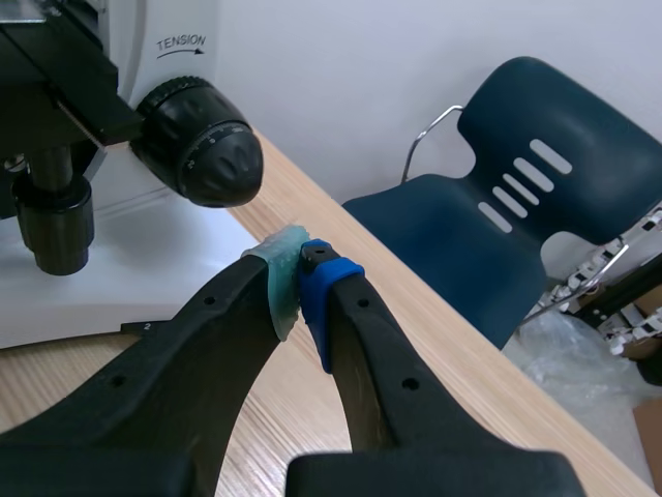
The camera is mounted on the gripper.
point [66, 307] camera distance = 208 mm
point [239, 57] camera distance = 1009 mm
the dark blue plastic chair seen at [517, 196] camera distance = 1026 mm
